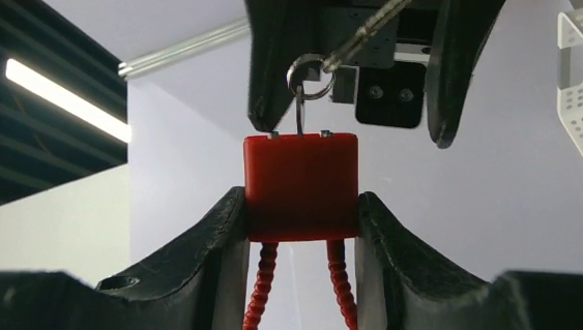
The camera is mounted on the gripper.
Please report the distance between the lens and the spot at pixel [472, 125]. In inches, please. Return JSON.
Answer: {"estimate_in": 29.8}
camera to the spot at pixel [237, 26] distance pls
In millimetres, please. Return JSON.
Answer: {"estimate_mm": 1008}
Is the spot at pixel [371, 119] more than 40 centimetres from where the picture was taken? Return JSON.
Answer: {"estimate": false}
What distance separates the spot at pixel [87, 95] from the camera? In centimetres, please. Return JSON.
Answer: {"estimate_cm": 341.7}
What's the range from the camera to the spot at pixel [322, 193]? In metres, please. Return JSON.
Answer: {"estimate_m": 0.129}
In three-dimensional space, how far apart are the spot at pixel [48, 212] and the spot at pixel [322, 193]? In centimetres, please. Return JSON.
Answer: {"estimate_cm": 146.1}
